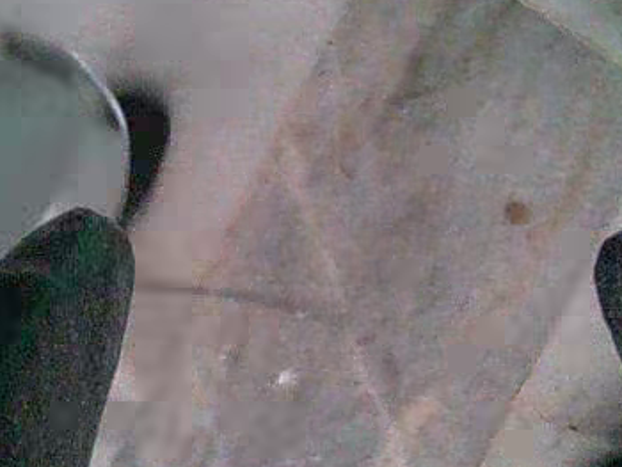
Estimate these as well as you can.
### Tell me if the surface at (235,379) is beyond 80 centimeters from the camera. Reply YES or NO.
NO

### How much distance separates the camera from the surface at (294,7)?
58.8 centimeters

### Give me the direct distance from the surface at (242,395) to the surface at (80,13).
34.9 centimeters

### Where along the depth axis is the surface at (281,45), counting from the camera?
59.1 centimeters

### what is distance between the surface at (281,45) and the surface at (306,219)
14.9 centimeters

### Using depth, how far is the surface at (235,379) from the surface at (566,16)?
43.0 centimeters

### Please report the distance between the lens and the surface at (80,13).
56.4 centimeters

